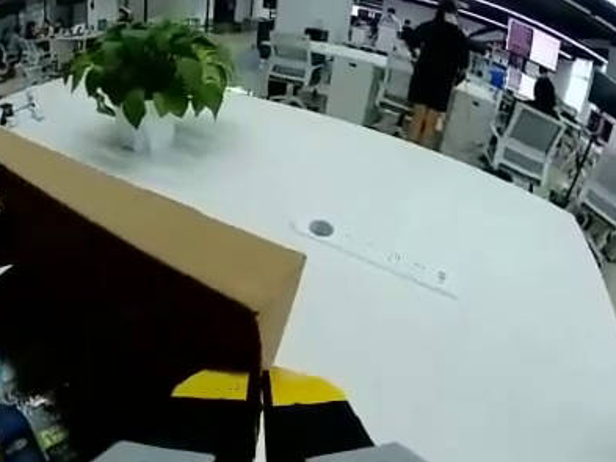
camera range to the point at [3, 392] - 7 in.
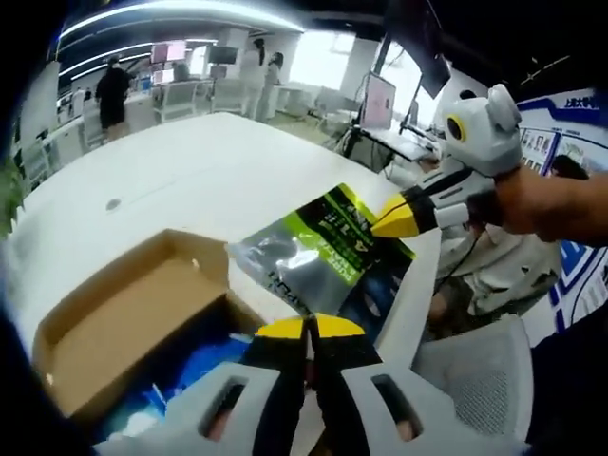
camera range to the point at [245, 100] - 96 in.
